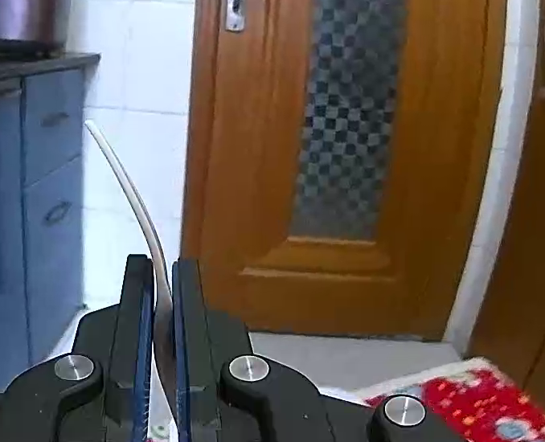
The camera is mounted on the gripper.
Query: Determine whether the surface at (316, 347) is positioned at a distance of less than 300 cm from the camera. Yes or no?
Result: yes
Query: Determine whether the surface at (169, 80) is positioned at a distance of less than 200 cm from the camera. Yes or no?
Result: yes
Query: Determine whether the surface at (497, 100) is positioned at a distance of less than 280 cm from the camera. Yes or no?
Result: yes
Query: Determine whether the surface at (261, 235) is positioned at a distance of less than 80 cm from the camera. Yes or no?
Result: no
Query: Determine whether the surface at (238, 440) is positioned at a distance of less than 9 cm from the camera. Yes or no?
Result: yes
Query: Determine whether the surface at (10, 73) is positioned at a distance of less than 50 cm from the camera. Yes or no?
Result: no
